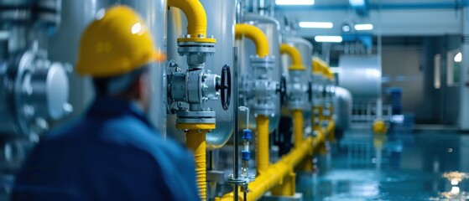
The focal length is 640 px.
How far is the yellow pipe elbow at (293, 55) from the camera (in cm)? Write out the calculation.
Edges: (285, 43), (299, 70)
Actual span ≈ 34.1 cm
Apparent span = √((299 - 285)² + (70 - 43)²) = 30 px
Depth = focal length × actual span / apparent span = 640 × 34.1 / 30 = 727.5 cm
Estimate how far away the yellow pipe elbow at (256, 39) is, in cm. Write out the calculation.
Edges: (235, 25), (269, 53)
Actual span ≈ 35.6 cm
Apparent span = √((269 - 235)² + (53 - 25)²) = 44 px
Depth = focal length × actual span / apparent span = 640 × 35.6 / 44 = 517.8 cm
